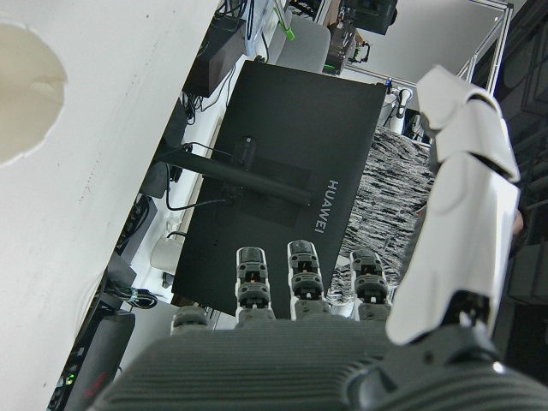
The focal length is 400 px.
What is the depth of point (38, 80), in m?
0.228
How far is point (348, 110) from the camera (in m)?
0.800
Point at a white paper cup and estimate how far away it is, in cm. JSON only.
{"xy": [26, 86], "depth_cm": 23.0}
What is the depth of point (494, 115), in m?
0.121
